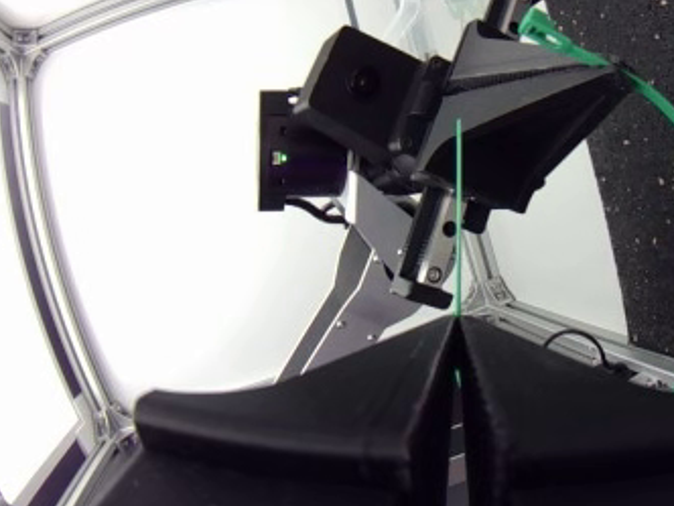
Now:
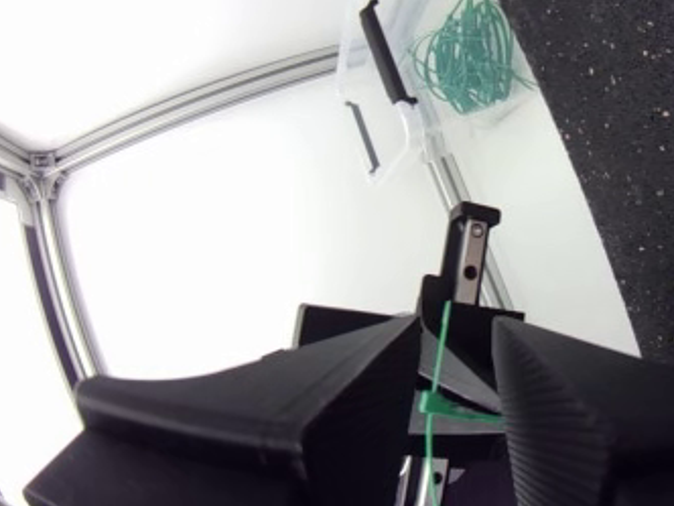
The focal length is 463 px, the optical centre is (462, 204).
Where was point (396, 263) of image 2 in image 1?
hidden
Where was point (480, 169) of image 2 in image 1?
hidden
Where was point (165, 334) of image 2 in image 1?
[128, 218]
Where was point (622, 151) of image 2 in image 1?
[615, 40]
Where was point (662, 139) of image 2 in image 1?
[658, 27]
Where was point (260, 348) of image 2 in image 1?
[224, 237]
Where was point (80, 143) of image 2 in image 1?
[64, 21]
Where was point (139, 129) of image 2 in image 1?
[126, 8]
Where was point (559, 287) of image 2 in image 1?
hidden
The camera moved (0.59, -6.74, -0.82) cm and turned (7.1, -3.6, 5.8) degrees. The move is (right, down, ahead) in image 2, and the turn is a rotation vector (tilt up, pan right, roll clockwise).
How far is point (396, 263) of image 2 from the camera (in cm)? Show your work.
Match in image 1: hidden, so can't triangulate
Depth by eye ≈ 80.5 cm
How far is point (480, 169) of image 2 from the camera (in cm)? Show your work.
Match in image 1: hidden, so can't triangulate
Depth by eye ≈ 73.3 cm
